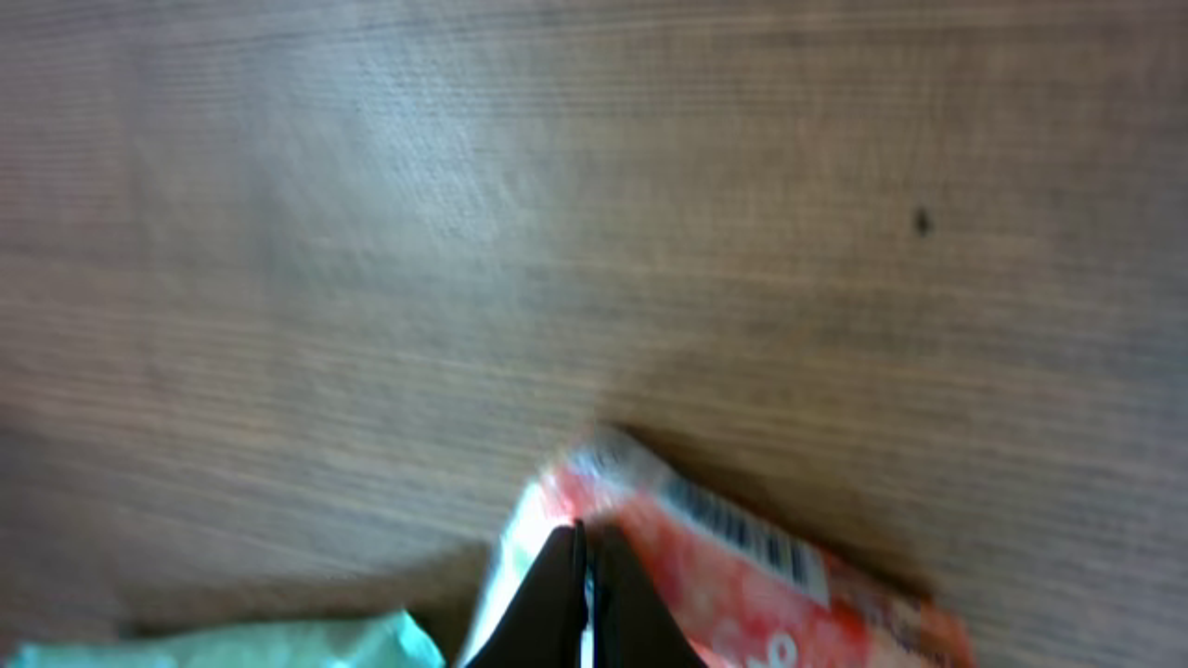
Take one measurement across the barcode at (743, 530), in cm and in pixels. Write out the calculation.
Real span ≈ 3.1 cm
Endpoints: (669, 484), (822, 579)
Apparent span = √((822 − 669)² + (579 − 484)²) = 180 px
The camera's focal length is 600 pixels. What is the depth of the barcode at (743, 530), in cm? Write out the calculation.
Depth = focal length × real span ÷ apparent span = 600 × 3.1 ÷ 180 = 10.3 cm
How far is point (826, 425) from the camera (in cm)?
10.8
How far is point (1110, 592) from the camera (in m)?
0.10
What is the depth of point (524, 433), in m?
0.12
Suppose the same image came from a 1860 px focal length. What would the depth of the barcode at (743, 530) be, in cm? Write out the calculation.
Depth = focal length × real span ÷ apparent span = 1860 × 3.1 ÷ 180 = 32.0 cm
